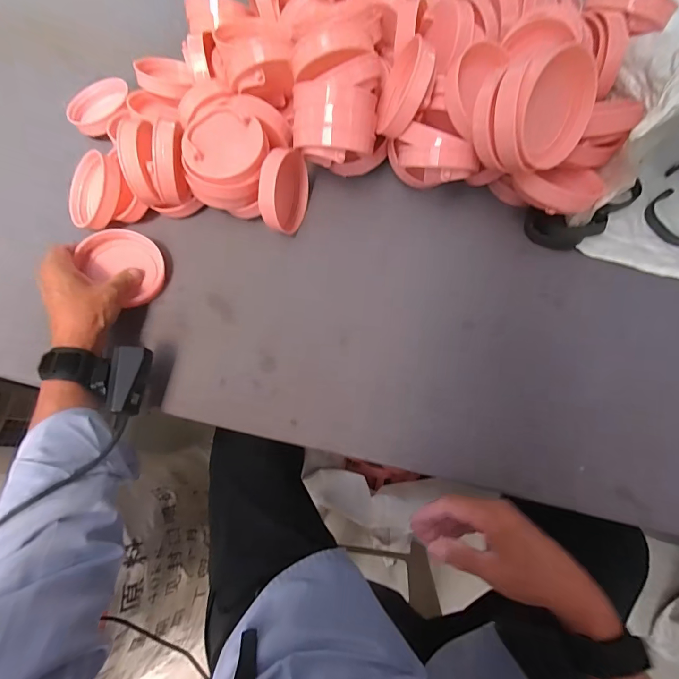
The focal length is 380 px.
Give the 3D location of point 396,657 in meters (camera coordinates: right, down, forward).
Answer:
(0.061, 0.340, 0.397)

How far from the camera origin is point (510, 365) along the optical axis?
0.435 m

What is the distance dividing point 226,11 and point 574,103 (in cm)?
49.5

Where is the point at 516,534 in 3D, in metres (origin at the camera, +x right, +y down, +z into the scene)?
(0.151, 0.165, 0.311)

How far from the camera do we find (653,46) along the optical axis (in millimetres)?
412

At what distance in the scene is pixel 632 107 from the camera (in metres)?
0.439

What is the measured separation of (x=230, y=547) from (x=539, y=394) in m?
0.448

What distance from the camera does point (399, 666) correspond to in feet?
1.276

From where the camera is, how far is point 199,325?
18.50 inches

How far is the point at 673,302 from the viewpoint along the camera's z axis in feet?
1.449

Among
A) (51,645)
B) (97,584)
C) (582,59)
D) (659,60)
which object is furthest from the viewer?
(659,60)

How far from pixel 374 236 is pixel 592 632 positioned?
451 millimetres

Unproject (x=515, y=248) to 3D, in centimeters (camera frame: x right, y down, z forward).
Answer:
(22.7, -11.6, 47.5)

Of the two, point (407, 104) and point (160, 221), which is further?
point (160, 221)

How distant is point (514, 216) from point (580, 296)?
13.4cm

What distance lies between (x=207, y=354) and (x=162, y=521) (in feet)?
1.251

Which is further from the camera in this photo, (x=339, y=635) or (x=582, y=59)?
(x=339, y=635)

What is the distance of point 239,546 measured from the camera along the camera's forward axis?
0.519m

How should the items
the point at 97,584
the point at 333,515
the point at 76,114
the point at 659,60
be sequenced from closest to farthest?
the point at 97,584 → the point at 659,60 → the point at 76,114 → the point at 333,515

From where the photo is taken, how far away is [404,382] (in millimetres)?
437

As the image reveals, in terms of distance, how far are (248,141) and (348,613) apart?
0.557 meters

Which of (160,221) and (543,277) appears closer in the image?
(543,277)

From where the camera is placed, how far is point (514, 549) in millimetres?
310
